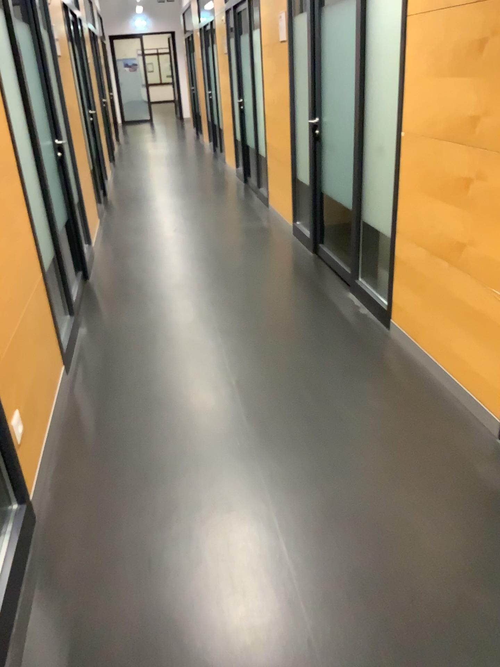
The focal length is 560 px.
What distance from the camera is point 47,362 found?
2.20 metres

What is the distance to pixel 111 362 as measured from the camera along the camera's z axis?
3059mm

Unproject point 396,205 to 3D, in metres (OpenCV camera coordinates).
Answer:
(0.76, -0.62, 2.88)

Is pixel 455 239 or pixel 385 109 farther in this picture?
pixel 385 109

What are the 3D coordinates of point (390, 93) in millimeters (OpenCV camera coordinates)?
(717, -1175, 2828)

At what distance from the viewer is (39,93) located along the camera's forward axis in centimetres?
345

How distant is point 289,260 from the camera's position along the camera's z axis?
4.43 metres

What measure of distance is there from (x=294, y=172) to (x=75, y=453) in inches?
136

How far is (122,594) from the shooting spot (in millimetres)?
1677

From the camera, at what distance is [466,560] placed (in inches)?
67.4

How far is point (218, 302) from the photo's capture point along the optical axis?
12.2 ft

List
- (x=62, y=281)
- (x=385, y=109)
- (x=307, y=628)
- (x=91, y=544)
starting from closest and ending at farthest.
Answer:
1. (x=307, y=628)
2. (x=91, y=544)
3. (x=385, y=109)
4. (x=62, y=281)

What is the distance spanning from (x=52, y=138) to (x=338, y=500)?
295 centimetres

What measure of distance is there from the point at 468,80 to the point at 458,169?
1.08 feet

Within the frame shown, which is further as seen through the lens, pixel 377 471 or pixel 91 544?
pixel 377 471

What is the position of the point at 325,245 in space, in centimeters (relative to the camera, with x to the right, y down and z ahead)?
(64, -68, 464)

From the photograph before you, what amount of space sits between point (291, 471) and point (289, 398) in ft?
1.72

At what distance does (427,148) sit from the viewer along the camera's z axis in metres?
2.47

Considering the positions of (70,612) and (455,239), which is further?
(455,239)

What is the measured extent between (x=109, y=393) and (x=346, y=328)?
1384 millimetres

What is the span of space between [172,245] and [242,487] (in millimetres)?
3260

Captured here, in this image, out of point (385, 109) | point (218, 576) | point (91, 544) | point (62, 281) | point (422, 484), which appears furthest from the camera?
point (62, 281)

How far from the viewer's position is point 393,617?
155cm
